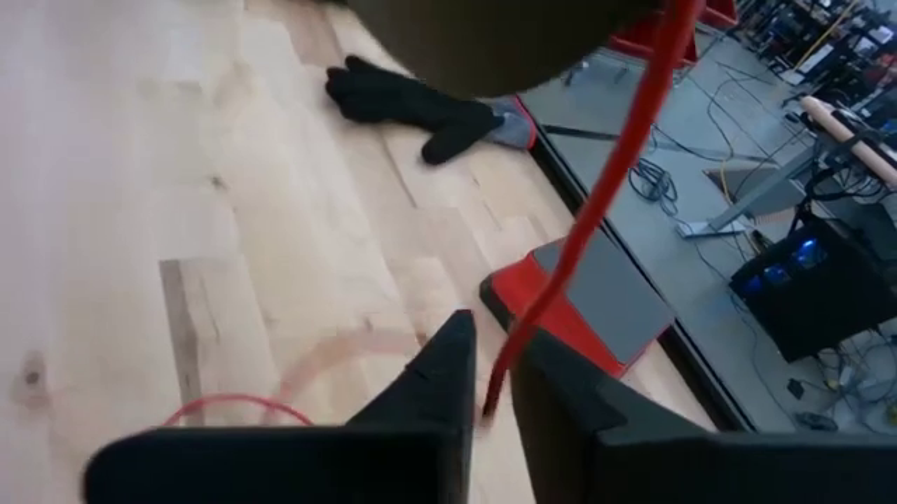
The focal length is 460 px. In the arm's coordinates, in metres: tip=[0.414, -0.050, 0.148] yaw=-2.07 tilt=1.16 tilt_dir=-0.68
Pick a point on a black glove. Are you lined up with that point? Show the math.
Black glove: at (379, 97)
Going straight down, the gripper lands at: (343, 503)
Gap right in the picture ≈ -0.030 m, ignoring height (the point only appears right of the landing spot because of the viewpoint)
Gap up in the picture ≈ 0.315 m
Picture right, in the arm's axes = (cos(yaw), sin(yaw)) = (cos(-2.07), sin(-2.07)) = (-0.479, -0.878)
Picture up, in the arm's axes = (-sin(yaw), cos(yaw)) = (0.878, -0.479)
Move = gap right × picture right + gap up × picture up = -0.030 × (-0.479, -0.878) + 0.315 × (0.878, -0.479) = (0.291, -0.125) m
Goal = tip + move = (0.414, -0.050) + (0.291, -0.125) = (0.705, -0.175) m
Distance to move = √(0.291² + (-0.125)²) = 0.317 m
Lined up (within 0.02 m)? 0.317 ≥ 0.02, so no
